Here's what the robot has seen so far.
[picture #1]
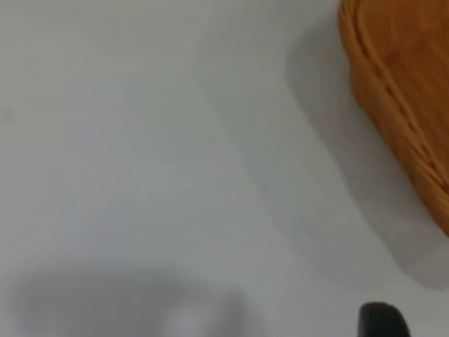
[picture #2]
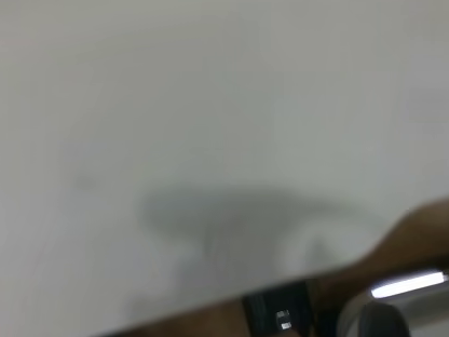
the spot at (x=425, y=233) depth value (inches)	51.5
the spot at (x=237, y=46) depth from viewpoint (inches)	17.1
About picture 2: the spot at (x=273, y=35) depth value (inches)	17.1
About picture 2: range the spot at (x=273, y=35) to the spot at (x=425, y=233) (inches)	38.4
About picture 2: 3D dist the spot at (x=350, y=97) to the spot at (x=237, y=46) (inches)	3.2
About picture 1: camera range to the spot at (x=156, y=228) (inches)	16.2
